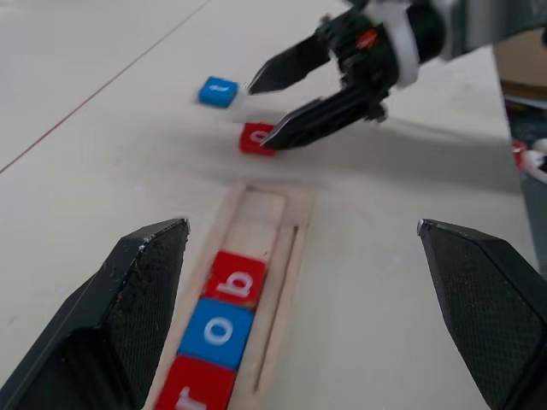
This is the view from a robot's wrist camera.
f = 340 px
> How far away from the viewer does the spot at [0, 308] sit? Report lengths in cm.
18.1 cm, roughly.
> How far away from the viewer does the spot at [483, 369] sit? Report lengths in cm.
7.2 cm, roughly.
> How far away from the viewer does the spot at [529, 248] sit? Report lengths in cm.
24.0 cm, roughly.
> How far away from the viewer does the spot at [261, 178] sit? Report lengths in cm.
26.0 cm, roughly.
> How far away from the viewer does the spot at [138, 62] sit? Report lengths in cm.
34.8 cm, roughly.
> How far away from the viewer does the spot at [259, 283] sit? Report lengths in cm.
19.6 cm, roughly.
